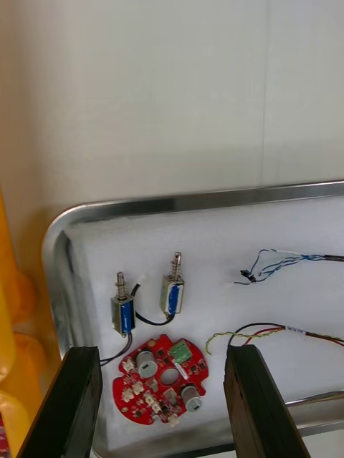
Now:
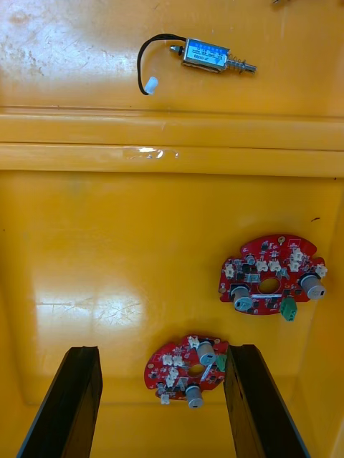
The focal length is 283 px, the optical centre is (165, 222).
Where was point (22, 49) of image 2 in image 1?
out of view
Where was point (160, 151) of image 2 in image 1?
out of view
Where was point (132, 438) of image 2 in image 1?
out of view
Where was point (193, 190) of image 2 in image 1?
out of view
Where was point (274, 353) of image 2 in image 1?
out of view
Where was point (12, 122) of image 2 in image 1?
out of view
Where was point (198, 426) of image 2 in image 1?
out of view
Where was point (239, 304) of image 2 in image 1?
out of view
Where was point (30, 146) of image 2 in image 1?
out of view
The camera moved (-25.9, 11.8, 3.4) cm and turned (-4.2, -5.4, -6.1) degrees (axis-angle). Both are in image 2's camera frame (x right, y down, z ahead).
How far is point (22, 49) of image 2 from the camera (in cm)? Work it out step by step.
Same point in image 1: out of view, so can't triangulate
Estimated depth ≈ 19.4 cm
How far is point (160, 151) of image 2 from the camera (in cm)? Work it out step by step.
Same point in image 1: out of view, so can't triangulate
Estimated depth ≈ 15.8 cm
